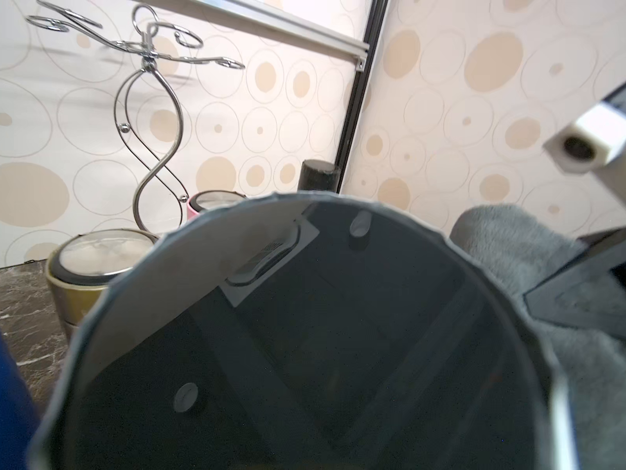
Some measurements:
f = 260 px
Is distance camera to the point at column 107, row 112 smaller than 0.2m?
no
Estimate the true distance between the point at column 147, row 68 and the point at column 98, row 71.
0.141m
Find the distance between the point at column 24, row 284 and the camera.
0.375m
